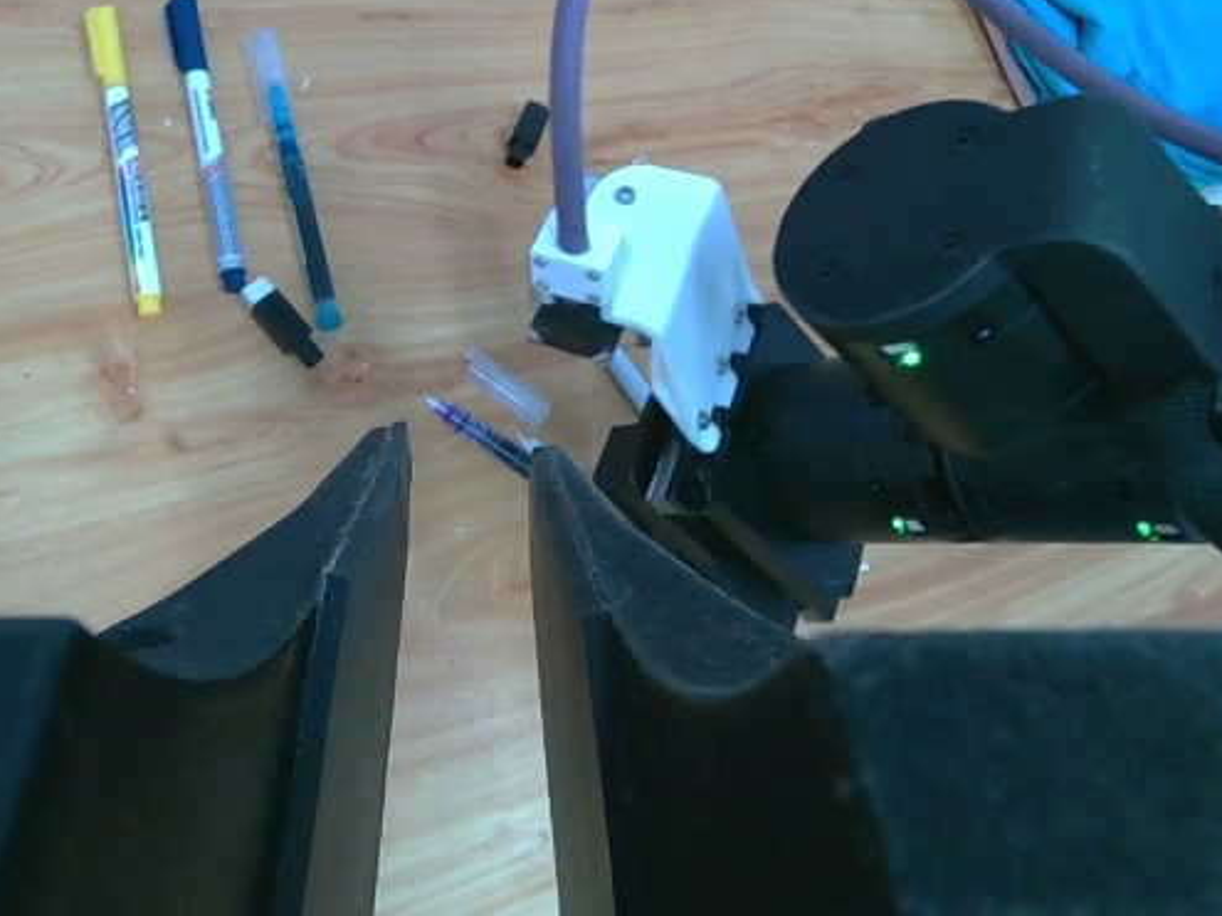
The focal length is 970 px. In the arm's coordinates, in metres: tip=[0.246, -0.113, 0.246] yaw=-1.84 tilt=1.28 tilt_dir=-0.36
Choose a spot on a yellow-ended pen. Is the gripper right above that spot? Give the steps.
Yellow-ended pen: at (104, 45)
Going straight down, the gripper lands at: (291, 610)
Error right in the picture ≈ -0.101 m
Error up in the picture ≈ 0.222 m
Picture right, in the arm's axes = (cos(yaw), sin(yaw)) = (cos(-1.84), sin(-1.84)) = (-0.266, -0.964)
Picture up, in the arm's axes = (-sin(yaw), cos(yaw)) = (0.964, -0.266)
Move = error right × picture right + error up × picture up = -0.101 × (-0.266, -0.964) + 0.222 × (0.964, -0.266) = (0.241, 0.038) m
Target = tip + move = (0.246, -0.113) + (0.241, 0.038) = (0.487, -0.075) m
Distance to move = √(0.241² + 0.038²) = 0.244 m
Lined up (within 0.02 m)? 0.244 ≥ 0.02, so no
